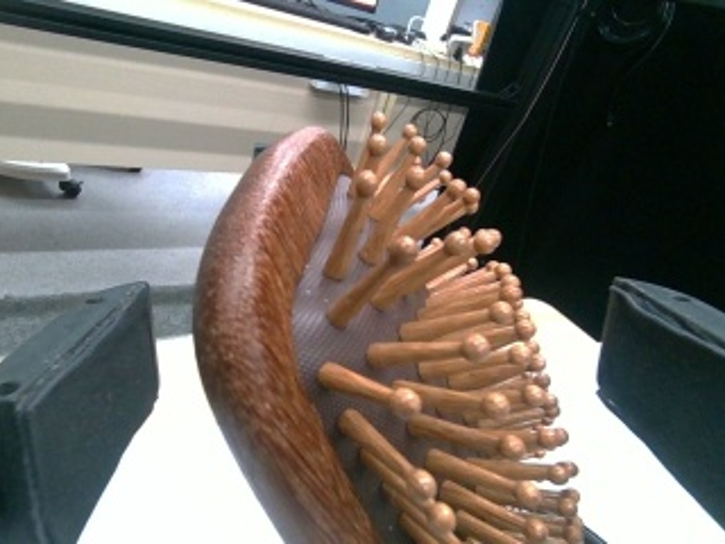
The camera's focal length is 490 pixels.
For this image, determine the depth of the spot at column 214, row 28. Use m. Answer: It's about 1.081 meters away.
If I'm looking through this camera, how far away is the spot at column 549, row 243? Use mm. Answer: The camera is 1497 millimeters from the spot at column 549, row 243.
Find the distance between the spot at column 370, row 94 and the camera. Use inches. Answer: Maybe 54.7 inches.
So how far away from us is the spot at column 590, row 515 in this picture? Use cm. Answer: About 31.1 centimeters from the camera.
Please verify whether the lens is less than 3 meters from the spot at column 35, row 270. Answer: yep
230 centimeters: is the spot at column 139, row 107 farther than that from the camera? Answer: nope
